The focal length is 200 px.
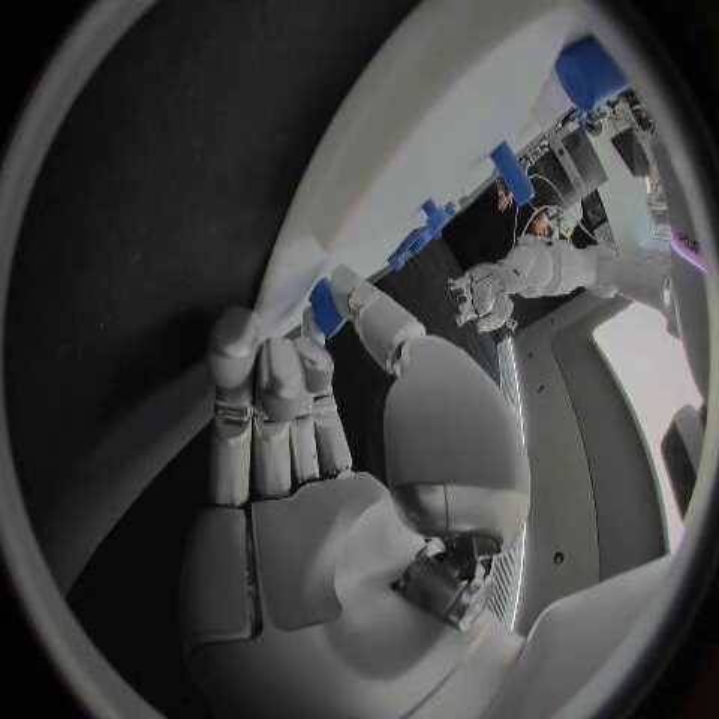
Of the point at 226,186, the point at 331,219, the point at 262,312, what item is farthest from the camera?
the point at 262,312

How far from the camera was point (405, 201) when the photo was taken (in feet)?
0.257

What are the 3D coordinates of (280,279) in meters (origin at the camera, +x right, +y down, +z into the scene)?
(-0.033, -0.029, 0.086)

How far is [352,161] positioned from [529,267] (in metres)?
0.480

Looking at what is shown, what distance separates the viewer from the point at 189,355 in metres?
0.078

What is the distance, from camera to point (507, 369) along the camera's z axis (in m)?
2.384

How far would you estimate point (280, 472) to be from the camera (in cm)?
8.2

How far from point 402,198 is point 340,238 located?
33 mm

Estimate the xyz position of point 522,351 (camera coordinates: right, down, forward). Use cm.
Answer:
(242.1, -9.0, 230.3)

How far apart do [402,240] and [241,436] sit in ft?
0.821

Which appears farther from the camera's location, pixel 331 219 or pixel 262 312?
pixel 262 312

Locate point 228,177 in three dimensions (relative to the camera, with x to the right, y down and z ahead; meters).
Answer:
(-0.029, -0.034, 0.034)

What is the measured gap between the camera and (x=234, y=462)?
72 mm

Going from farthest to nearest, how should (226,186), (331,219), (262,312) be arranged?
1. (262,312)
2. (331,219)
3. (226,186)

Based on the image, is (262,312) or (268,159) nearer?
(268,159)

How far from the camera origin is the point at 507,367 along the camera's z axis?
2.402 meters

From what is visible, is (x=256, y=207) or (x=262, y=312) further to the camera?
(x=262, y=312)

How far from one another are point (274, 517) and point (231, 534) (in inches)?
0.71

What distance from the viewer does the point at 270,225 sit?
6.1 cm

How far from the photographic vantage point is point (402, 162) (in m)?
0.045

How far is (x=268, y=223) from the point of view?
0.060m

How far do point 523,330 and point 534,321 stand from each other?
0.213 m

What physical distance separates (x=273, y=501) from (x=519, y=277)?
522 mm
